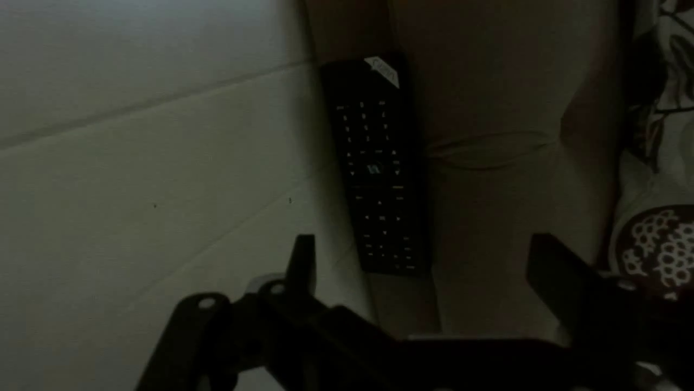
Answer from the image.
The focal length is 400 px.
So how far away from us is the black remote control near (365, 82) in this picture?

Around 24.4 cm

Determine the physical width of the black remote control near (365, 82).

Around 5.5 cm

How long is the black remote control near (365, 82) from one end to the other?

Around 15.7 cm

